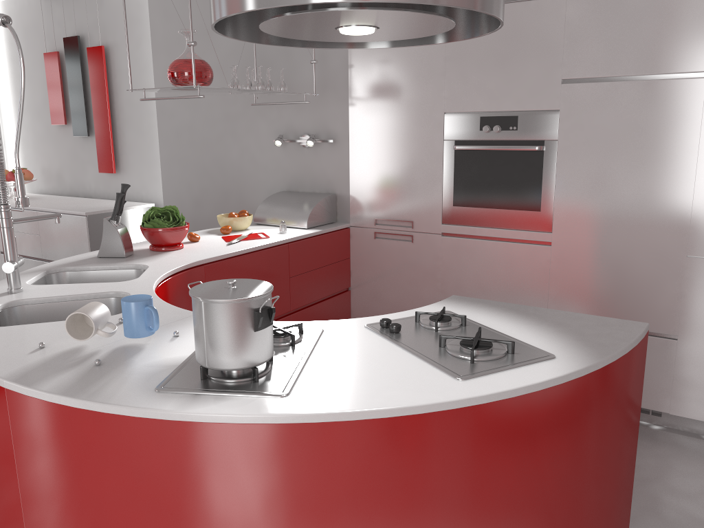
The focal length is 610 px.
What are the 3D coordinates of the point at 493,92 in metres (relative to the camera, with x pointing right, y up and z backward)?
(0.71, 0.86, -3.07)

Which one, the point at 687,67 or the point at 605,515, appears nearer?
the point at 605,515

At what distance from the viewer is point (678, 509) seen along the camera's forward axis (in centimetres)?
233

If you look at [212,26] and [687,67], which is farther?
[687,67]

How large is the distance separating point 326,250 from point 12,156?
159 inches

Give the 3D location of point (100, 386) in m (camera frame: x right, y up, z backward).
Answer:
(-0.56, -0.27, -1.36)

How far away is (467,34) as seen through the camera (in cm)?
152

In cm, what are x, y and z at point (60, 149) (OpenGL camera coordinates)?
(-260, 102, -545)

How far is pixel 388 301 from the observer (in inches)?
143

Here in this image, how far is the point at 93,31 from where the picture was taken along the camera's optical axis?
492 centimetres

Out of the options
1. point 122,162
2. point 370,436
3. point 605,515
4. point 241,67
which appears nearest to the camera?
point 370,436

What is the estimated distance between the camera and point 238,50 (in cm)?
390

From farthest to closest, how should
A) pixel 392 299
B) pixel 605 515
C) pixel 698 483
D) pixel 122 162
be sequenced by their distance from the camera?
1. pixel 122 162
2. pixel 392 299
3. pixel 698 483
4. pixel 605 515

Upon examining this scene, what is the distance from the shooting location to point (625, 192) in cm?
283

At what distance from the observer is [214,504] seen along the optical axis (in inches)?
49.9

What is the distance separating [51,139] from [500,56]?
4246 mm

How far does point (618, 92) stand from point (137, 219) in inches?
137

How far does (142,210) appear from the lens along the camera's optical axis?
4.72m

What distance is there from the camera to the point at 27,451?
141cm

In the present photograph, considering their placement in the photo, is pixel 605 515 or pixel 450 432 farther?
pixel 605 515

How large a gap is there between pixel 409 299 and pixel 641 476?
1500mm

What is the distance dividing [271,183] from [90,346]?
2.46 m

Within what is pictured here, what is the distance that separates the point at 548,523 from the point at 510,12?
239 centimetres
